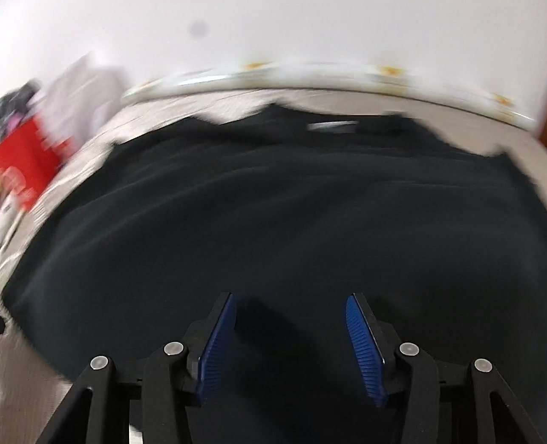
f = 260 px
the camera and the point at (101,79) more than 26 centimetres apart? Yes or no?
Answer: yes
Say how far the point at (233,84) is from the point at (79,107).
Answer: roughly 38.9 centimetres
Depth of the point at (233,84) from the viewer?
Answer: roughly 40.7 centimetres
Am I right that the point at (206,47) is closer to the camera than the point at (422,227), or not? Yes or no?
Answer: no
Distance of the point at (263,273) from the lens?
Answer: roughly 14.6 centimetres
Distance of the point at (79,107) from the lens?
Answer: roughly 44.7 centimetres
How far off is the point at (321,26) from whoever took this picture?
Answer: roughly 34.9 centimetres
